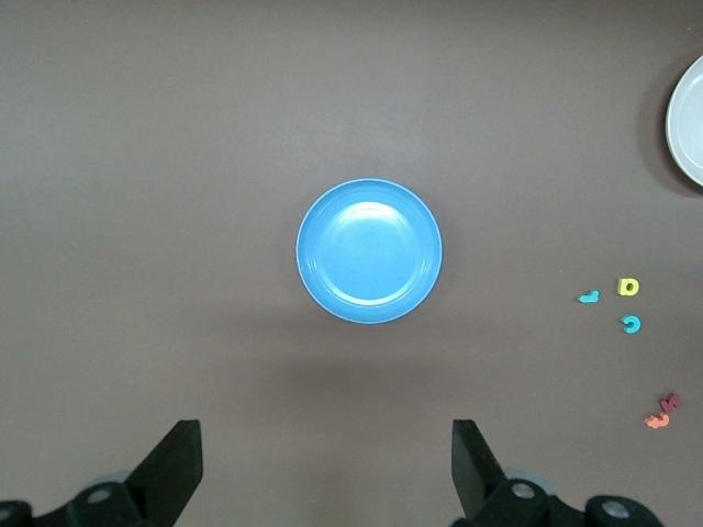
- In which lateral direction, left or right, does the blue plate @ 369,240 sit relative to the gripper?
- Right
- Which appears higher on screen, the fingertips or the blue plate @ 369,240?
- The blue plate @ 369,240
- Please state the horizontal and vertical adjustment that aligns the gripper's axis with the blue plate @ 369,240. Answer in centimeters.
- Right 3.0 centimeters, up 6.2 centimeters
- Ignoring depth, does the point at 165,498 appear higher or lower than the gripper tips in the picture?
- Lower
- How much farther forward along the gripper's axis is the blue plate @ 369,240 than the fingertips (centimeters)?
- 43.3 centimeters
